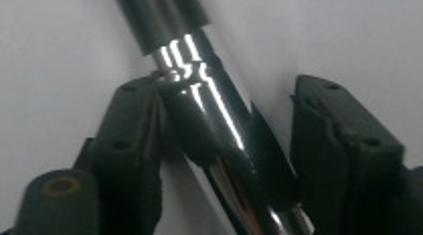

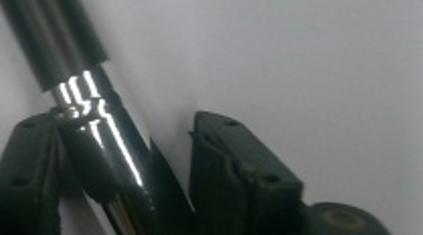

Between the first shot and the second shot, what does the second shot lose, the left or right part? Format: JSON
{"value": "left"}
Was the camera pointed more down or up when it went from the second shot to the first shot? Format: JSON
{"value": "down"}
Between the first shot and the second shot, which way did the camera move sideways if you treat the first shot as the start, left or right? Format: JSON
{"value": "right"}
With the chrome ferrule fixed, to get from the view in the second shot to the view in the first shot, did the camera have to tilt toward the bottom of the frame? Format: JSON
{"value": "yes"}
